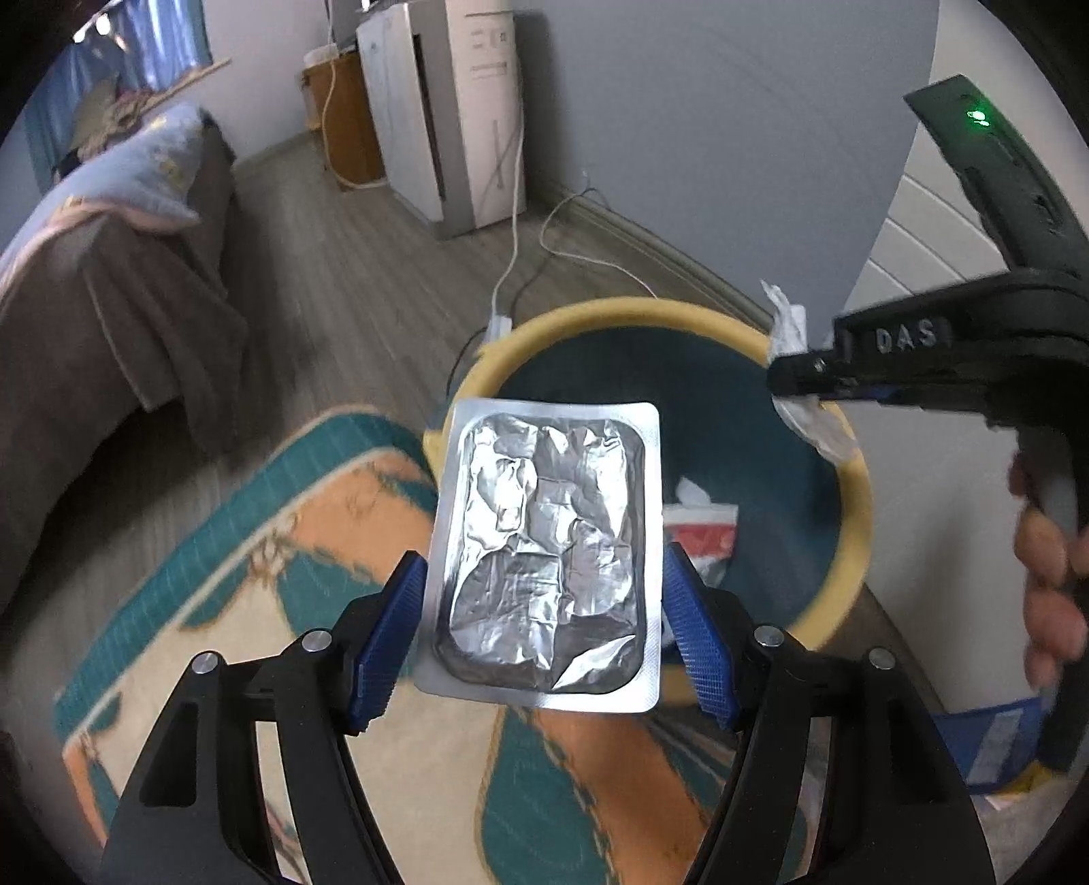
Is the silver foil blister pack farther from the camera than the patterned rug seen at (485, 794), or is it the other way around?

patterned rug

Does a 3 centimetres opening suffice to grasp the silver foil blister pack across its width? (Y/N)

N.

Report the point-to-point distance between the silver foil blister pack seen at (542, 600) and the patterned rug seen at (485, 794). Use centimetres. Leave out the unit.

13.6

